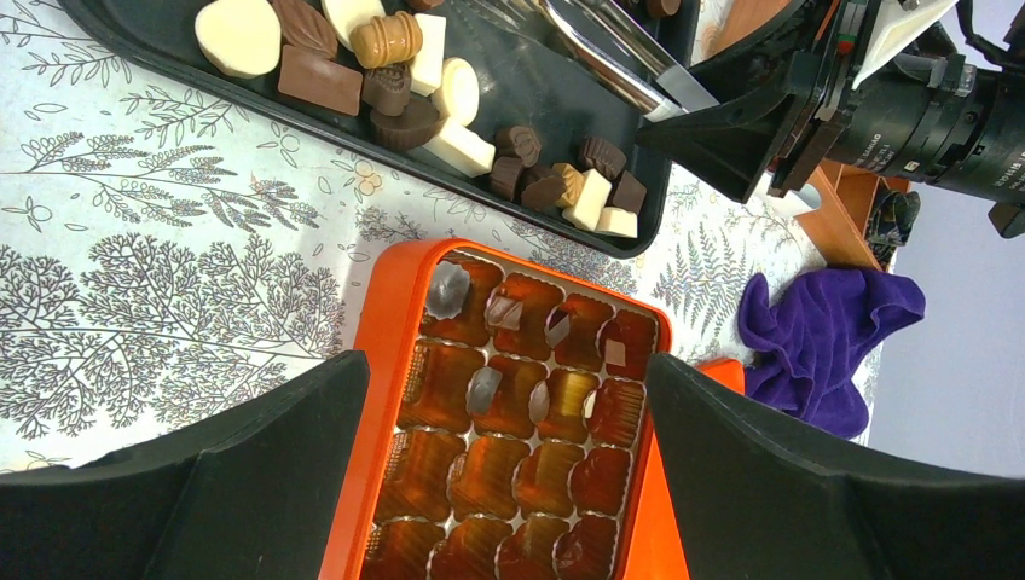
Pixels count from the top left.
Operator: Where, right or left, would the purple cloth @ <841, 308> be in a top-bottom flipped copy of the picture?
Robot: right
Operator: If the purple cloth @ <841, 308> were shoved to the left across the picture, would it head toward the middle or the edge?
Robot: the middle
